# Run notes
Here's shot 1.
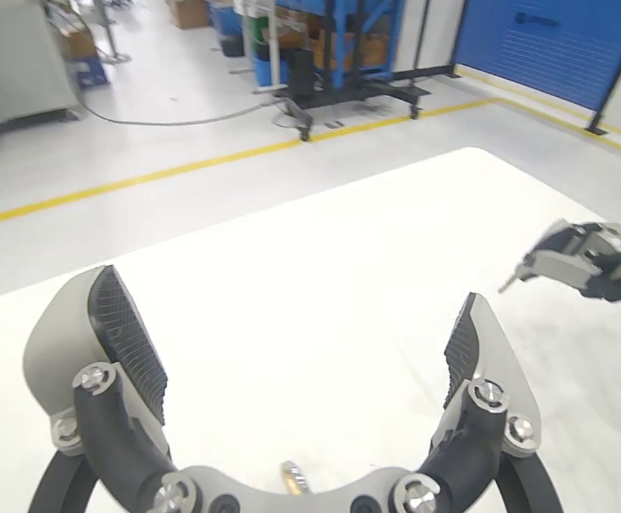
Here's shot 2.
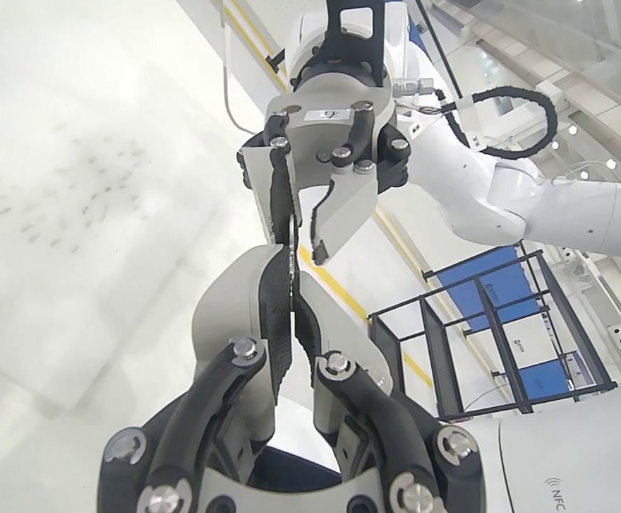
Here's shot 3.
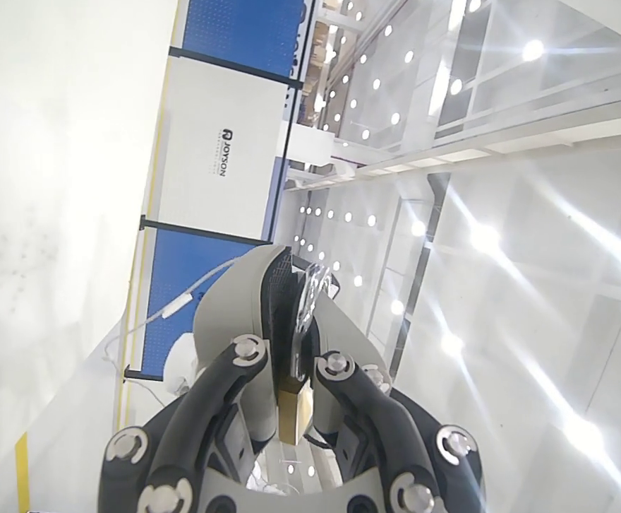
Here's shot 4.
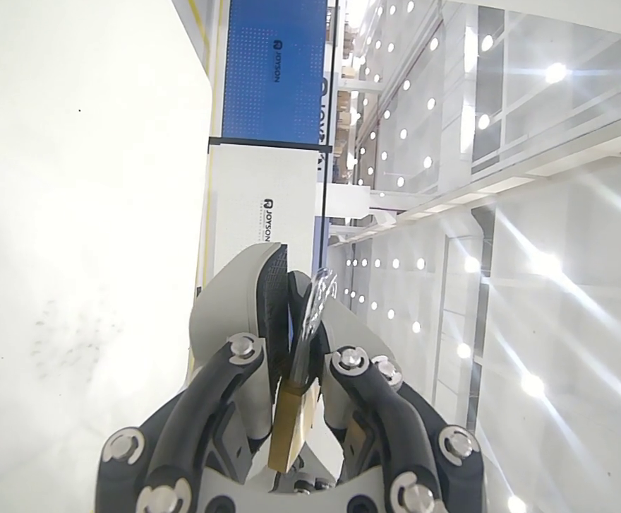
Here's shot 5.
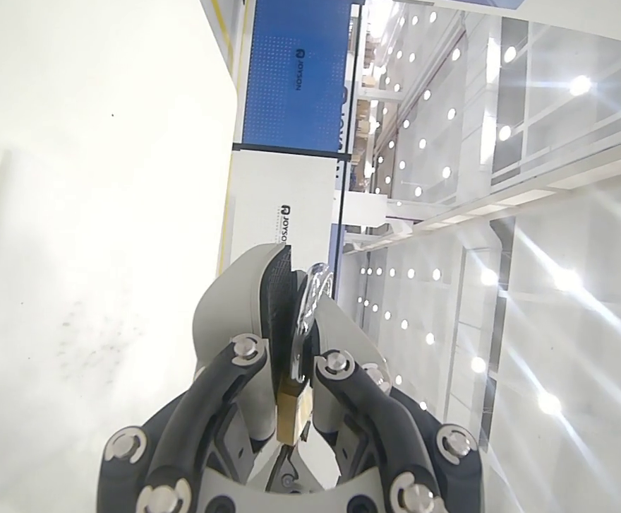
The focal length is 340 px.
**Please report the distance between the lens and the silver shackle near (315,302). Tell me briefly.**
Looks like 0.12 m.

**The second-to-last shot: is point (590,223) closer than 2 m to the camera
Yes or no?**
No.

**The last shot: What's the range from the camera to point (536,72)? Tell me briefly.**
Looks like 4.20 m.

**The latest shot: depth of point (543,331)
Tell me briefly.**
Around 4.16 m.

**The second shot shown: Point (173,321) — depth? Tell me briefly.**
It's 0.26 m away.

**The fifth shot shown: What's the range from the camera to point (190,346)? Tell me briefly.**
0.56 m or so.

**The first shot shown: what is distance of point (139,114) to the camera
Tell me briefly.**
About 2.57 m from the camera.

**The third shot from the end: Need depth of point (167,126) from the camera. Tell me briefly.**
Maybe 2.70 m.

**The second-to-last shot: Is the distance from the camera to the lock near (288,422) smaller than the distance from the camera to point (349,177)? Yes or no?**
Yes.

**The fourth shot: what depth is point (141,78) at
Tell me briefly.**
Maybe 0.36 m.

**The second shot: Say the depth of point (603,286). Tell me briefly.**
Around 4.57 m.

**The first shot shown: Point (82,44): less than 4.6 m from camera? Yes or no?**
Yes.

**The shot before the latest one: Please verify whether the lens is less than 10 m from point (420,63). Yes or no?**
Yes.

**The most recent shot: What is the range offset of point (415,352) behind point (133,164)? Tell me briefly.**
Approximately 6.13 m.

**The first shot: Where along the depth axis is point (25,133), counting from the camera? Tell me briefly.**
About 2.33 m.

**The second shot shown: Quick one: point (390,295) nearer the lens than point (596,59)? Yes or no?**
Yes.

